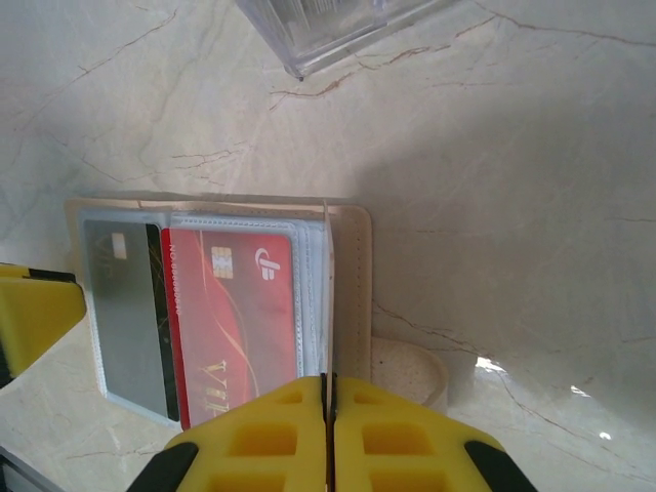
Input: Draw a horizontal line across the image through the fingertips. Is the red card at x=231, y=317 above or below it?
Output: The red card at x=231, y=317 appears above the fingertips in the image.
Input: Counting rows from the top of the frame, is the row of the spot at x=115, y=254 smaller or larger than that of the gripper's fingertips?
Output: The row number is smaller for the spot at x=115, y=254.
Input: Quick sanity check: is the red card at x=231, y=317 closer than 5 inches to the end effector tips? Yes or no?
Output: Yes.
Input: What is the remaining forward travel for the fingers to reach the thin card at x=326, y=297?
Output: 1.5 inches along the approach axis.
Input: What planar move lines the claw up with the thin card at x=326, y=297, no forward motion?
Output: 0.0 inches to the left and 0.1 inches up.
